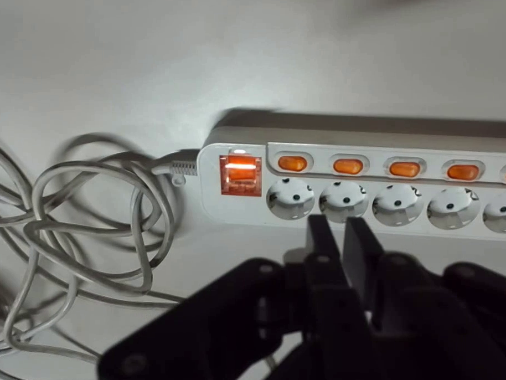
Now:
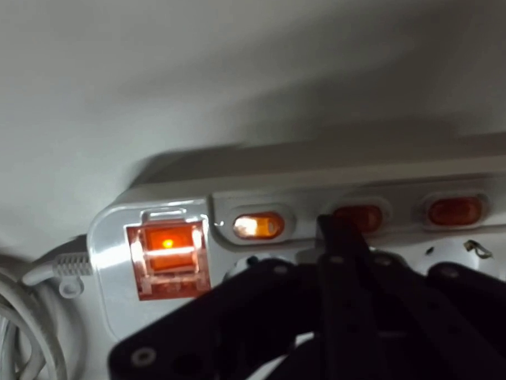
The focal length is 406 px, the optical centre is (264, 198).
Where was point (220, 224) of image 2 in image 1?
[270, 159]
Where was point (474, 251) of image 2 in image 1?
[413, 192]
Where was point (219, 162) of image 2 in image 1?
[273, 116]
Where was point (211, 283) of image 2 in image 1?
[262, 190]
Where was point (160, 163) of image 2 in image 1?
[234, 113]
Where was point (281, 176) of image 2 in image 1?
[309, 133]
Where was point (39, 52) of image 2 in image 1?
[171, 38]
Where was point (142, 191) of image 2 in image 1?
[226, 132]
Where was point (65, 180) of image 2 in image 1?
[178, 116]
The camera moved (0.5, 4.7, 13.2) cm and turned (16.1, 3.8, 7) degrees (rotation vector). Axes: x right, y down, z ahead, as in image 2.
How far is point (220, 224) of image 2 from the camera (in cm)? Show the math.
In image 1: (270, 159)
Lens distortion: small
With the camera's turn undone = (270, 159) rotated by (-16.1, -3.8, -7) degrees = (245, 275)
Parallax in y = 275 - 224 = 51 px
Pixels from centre = 275 - 198 = 77 px
Depth = (focal length × move down - pixels from centre × move ahead) / parallax = (406 × 4.7 - 77 × 13.2) / 51 = (1908.2 - 1016.4) / 51 = 891.8 / 51 = 17.5 cm
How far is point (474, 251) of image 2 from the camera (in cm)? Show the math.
In image 1: (413, 192)
Lens distortion: small
With the camera's turn undone = (413, 192) rotated by (-16.1, -3.8, -7) degrees = (392, 290)
Parallax in x = 392 - 474 = -82 px
Pixels from centre = 392 - 264 = 128 px
Depth = (focal length × move right - pixels from centre × move ahead) / parallax = (406 × 0.5 - 128 × 13.2) / (-82) = (203 - 1689.6) / (-82) = -1486.6 / (-82) = 18.1 cm
